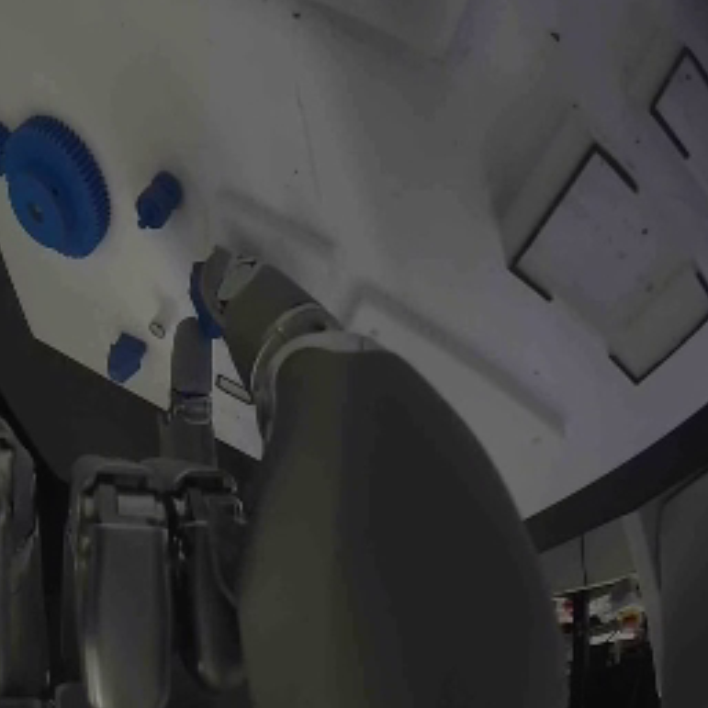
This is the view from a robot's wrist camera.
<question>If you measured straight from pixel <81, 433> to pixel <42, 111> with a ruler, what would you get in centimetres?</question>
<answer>About 35.0 cm</answer>
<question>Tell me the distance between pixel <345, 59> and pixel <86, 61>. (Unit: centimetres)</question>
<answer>About 9.8 cm</answer>
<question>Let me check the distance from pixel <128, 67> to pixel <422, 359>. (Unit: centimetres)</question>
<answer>About 14.9 cm</answer>
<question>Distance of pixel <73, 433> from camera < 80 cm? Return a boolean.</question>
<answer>True</answer>
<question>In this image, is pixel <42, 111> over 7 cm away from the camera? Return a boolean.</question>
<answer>True</answer>
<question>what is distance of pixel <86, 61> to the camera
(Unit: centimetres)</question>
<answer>About 10.3 cm</answer>
